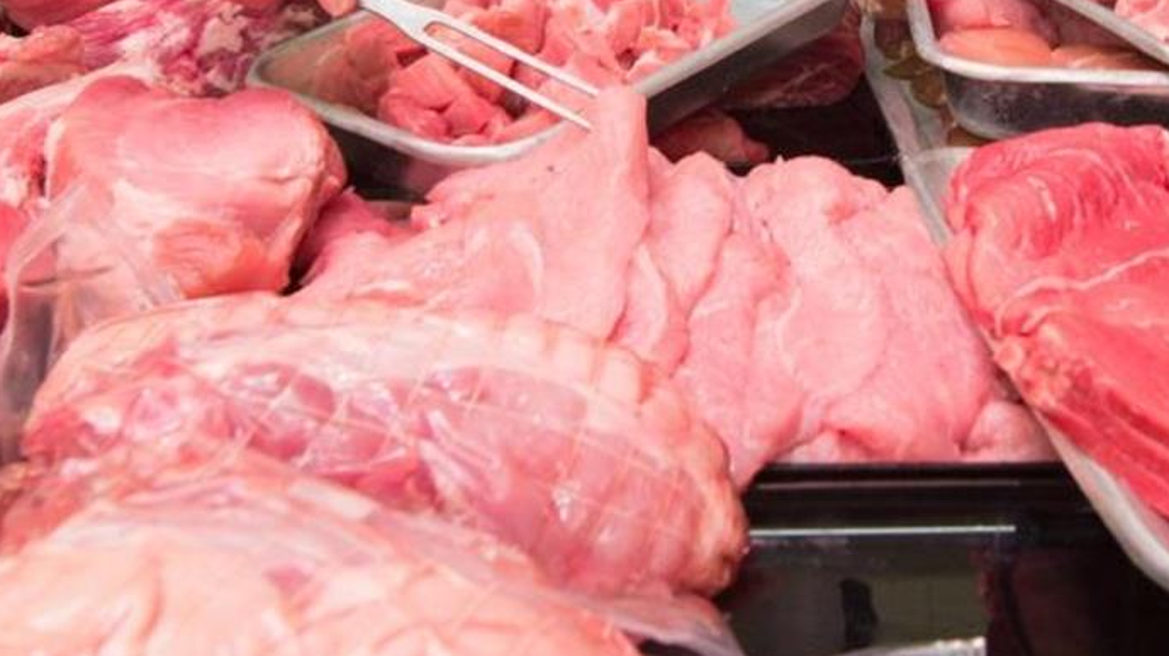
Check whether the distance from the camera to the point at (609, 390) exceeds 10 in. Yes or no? Yes
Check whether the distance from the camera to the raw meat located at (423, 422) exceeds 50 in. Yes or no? No
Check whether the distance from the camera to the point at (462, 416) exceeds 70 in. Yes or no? No
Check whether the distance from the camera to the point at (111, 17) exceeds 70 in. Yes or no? No
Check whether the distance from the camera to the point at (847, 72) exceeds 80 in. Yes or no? No
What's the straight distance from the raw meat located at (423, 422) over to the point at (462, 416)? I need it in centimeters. Roughly 1.5 cm in a straight line.
